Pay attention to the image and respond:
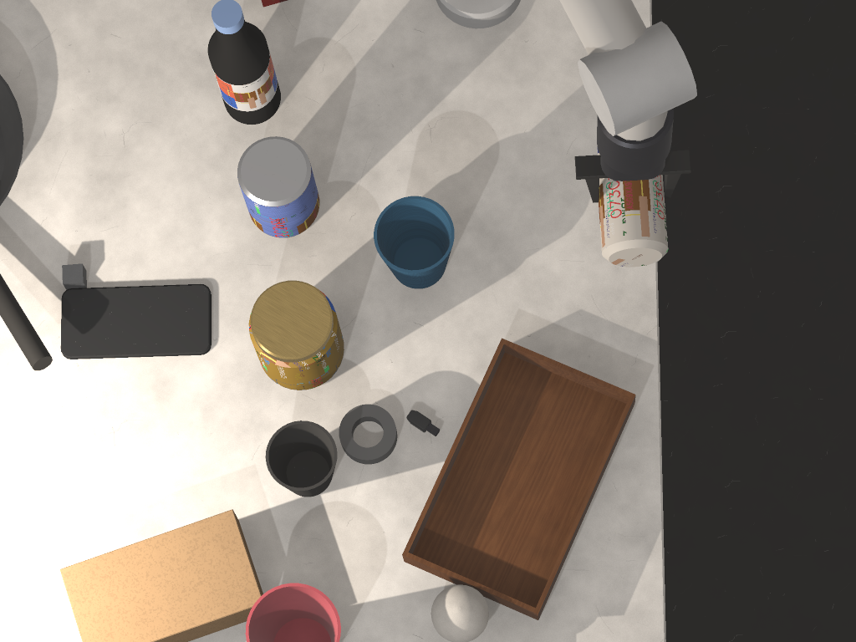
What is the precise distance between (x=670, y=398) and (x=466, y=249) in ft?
2.401

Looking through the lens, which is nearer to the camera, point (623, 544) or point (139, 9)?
point (623, 544)

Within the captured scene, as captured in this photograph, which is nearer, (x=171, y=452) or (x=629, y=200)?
(x=629, y=200)

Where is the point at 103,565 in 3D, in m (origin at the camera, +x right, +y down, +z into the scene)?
(-0.318, 0.239, 2.736)

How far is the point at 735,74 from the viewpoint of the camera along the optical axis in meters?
3.644

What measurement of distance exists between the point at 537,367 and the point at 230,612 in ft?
1.310

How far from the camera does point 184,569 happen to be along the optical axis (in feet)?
8.961

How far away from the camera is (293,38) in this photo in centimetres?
294.1

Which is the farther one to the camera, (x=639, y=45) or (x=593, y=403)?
(x=593, y=403)

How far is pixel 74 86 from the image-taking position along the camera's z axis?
2.938 metres

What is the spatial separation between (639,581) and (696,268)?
0.882 metres

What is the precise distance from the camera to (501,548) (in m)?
2.777

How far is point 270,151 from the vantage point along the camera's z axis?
279.1 cm

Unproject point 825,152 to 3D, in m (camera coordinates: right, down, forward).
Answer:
(0.513, -0.217, 3.608)

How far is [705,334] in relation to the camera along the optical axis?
11.642 feet

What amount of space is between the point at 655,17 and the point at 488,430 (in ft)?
3.366

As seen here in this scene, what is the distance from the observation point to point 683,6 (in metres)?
3.673
